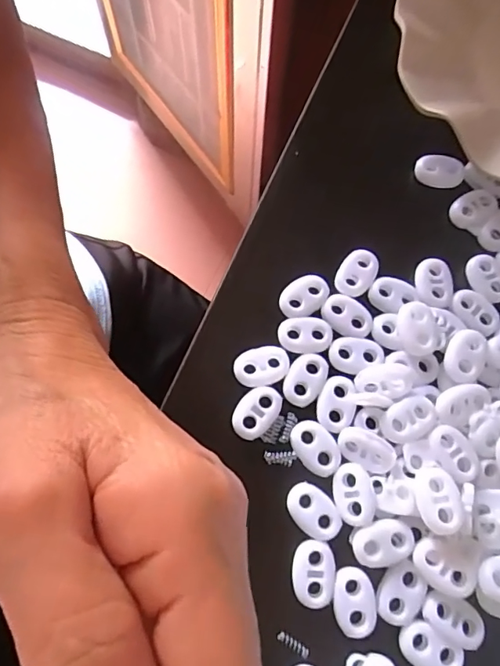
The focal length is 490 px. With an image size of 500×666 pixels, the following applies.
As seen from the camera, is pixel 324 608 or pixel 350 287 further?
pixel 350 287

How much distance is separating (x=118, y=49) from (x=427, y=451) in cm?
101.0

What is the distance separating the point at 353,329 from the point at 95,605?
0.466ft

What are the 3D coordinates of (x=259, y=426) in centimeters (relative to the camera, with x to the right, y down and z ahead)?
(0.4, 3.7, 19.3)

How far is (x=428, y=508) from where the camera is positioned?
174mm

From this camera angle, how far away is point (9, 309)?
143 mm

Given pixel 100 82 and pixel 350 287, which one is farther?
pixel 100 82

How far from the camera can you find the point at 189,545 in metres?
0.105

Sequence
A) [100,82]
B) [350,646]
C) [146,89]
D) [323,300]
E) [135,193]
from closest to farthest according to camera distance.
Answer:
[350,646] → [323,300] → [146,89] → [100,82] → [135,193]

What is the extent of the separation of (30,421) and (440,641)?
16.0 centimetres

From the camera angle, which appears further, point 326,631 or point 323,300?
point 323,300

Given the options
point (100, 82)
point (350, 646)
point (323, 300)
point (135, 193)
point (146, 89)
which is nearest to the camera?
point (350, 646)

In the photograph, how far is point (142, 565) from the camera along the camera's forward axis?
4.10 inches

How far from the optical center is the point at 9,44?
0.217 meters

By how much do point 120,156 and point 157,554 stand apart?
1.313m

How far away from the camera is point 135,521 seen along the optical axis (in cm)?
10.3

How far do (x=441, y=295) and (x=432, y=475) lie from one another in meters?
0.077

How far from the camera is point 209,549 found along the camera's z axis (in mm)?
108

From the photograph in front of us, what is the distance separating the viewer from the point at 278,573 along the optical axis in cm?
18.3

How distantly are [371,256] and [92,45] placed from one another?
3.757 feet

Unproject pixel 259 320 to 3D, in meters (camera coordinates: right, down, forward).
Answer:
(0.004, -0.005, 0.208)

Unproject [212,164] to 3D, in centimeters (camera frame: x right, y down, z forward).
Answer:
(-6.8, -31.0, 89.8)

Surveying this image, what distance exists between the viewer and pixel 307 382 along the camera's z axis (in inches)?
7.78
